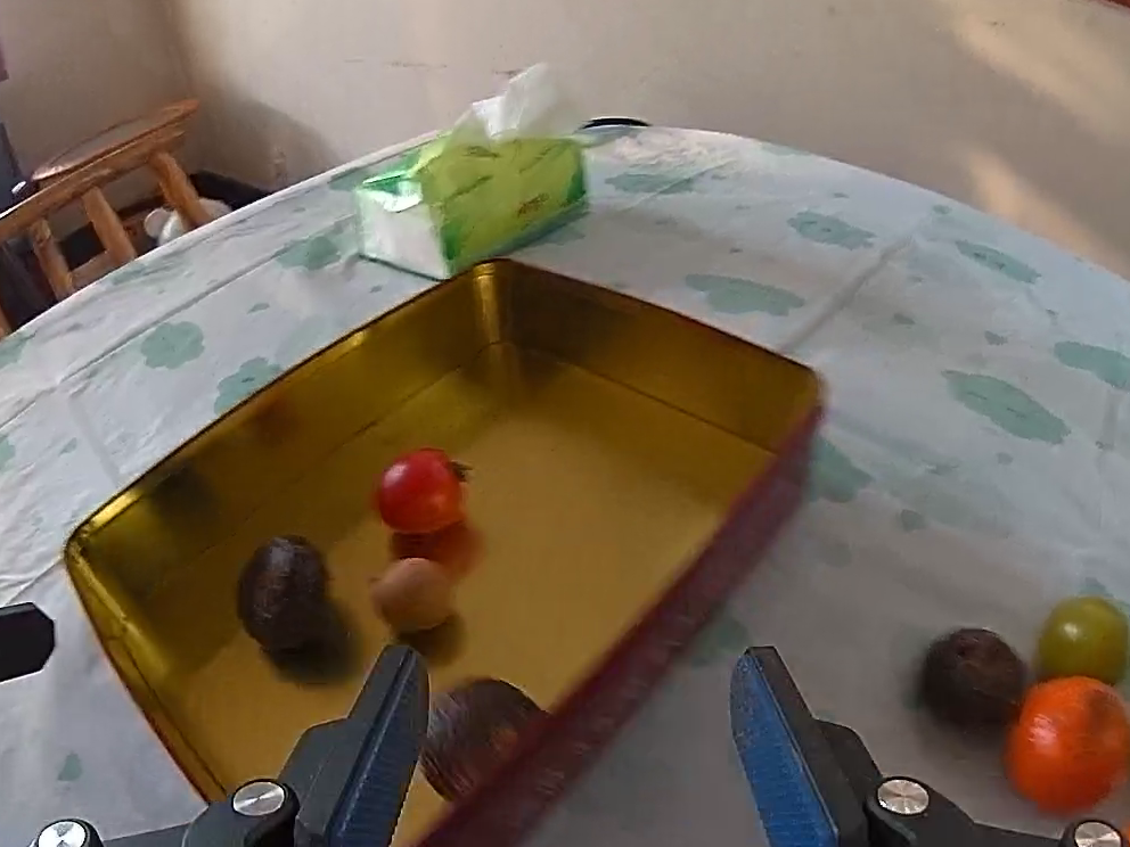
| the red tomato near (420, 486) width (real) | 32 mm |
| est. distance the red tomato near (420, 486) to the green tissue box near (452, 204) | 215 mm |
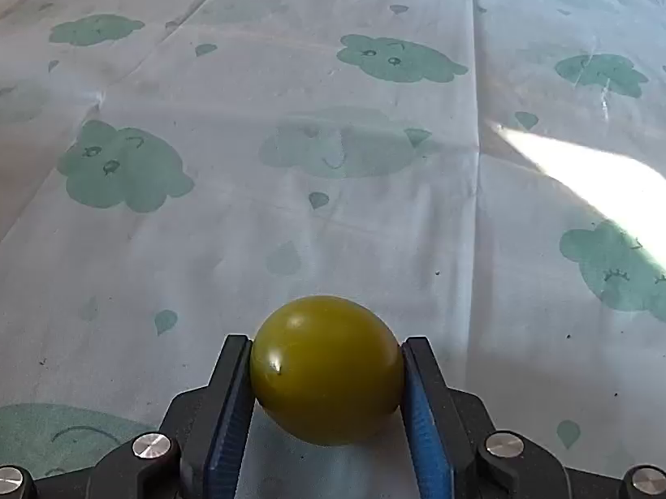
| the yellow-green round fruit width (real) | 34 mm |
